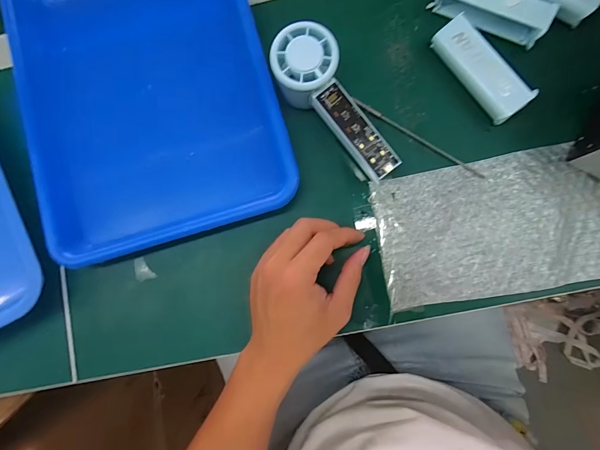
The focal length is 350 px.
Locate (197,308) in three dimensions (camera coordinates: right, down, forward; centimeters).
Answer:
(-10.0, 8.1, 34.5)

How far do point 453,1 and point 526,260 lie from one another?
0.837 feet

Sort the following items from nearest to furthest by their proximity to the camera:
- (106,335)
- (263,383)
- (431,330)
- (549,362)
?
(263,383)
(106,335)
(431,330)
(549,362)

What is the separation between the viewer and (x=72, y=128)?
0.377 metres

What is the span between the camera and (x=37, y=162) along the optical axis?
0.352 metres

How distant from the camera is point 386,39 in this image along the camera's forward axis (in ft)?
1.169

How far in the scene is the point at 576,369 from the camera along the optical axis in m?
0.963

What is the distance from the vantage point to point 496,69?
0.314 metres

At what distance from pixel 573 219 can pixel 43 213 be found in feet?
1.624

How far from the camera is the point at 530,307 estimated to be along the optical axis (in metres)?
0.971

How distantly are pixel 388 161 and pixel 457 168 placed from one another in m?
0.073

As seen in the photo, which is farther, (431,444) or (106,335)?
(106,335)

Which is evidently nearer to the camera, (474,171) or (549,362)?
(474,171)

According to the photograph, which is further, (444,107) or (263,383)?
(444,107)

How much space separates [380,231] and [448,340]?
0.196 metres

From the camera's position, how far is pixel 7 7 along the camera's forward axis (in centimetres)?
37.4

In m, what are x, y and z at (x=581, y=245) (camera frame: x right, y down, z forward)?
(0.251, 0.018, 0.315)

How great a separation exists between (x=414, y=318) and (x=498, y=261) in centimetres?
9.2

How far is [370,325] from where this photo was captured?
32.8 cm

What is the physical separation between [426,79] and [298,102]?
128mm

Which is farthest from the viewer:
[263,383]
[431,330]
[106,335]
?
[431,330]

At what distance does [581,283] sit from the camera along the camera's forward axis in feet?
1.029

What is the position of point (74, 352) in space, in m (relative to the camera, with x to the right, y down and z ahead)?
(-0.229, 0.129, 0.357)
